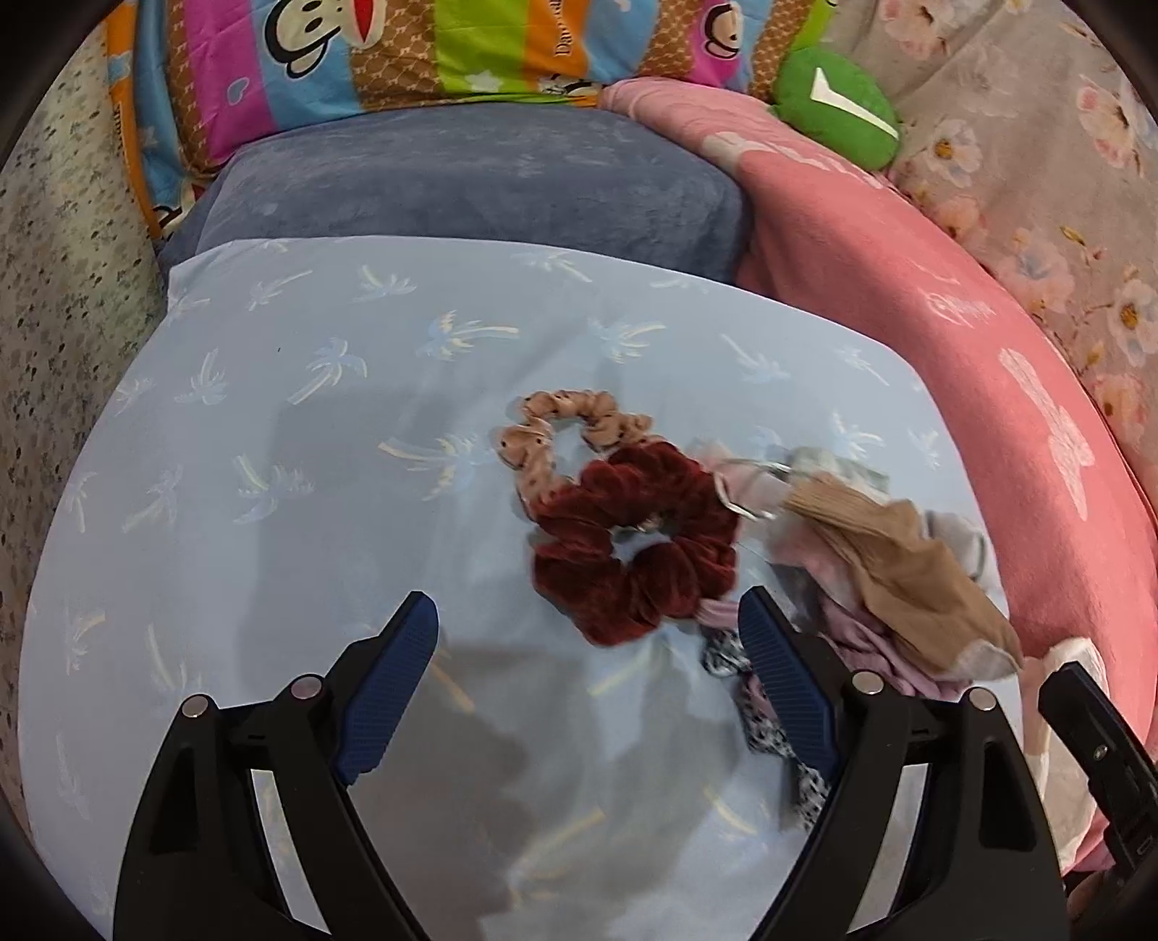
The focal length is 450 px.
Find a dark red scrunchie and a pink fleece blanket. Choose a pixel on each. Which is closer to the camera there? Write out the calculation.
Dark red scrunchie: pixel (616, 602), depth ≈ 15.7 cm
Pink fleece blanket: pixel (838, 246), depth ≈ 42.2 cm
Depths: 15.7 < 42.2
Closer: dark red scrunchie
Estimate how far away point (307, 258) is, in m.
0.262
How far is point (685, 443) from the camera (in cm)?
22.3
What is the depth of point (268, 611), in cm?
14.0
